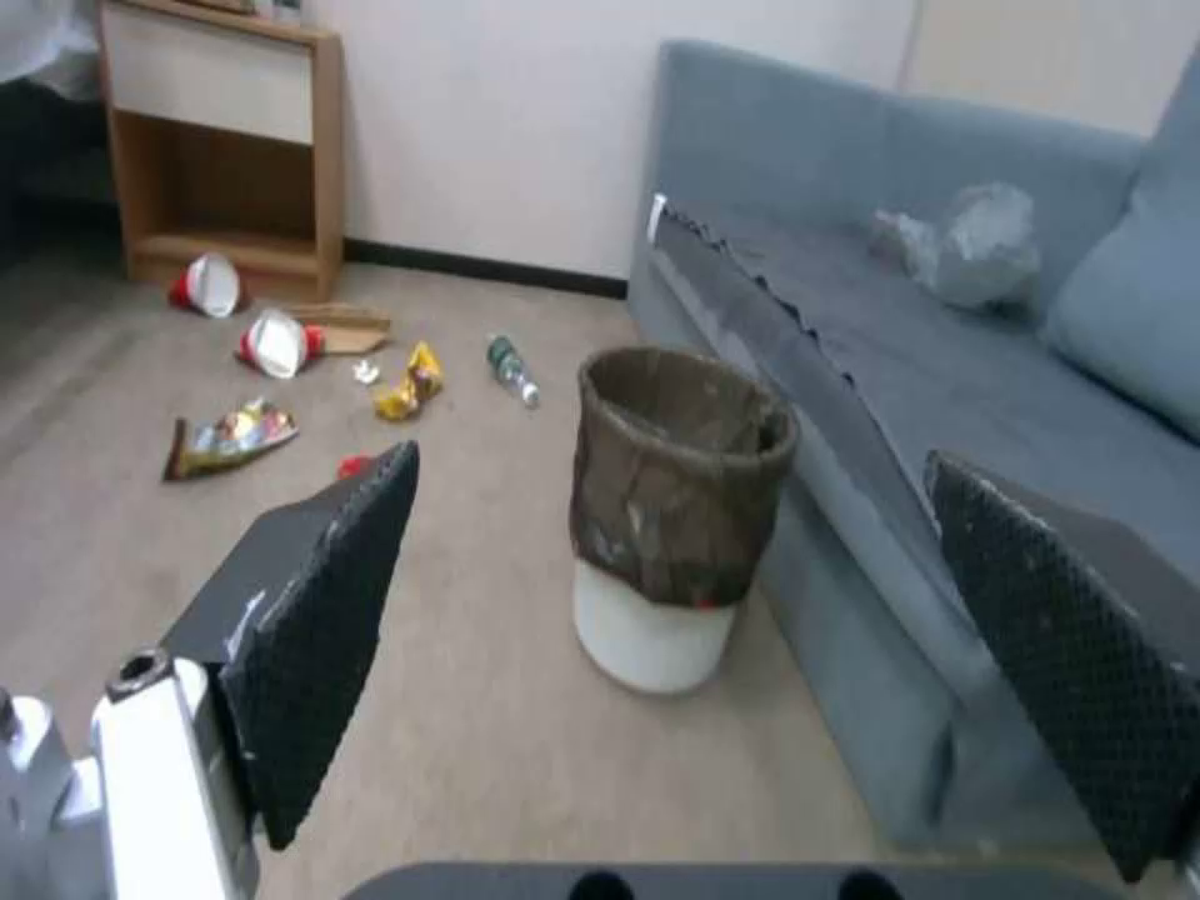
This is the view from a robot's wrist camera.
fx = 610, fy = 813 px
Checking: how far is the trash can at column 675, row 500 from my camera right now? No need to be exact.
~61 cm
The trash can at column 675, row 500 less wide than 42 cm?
yes
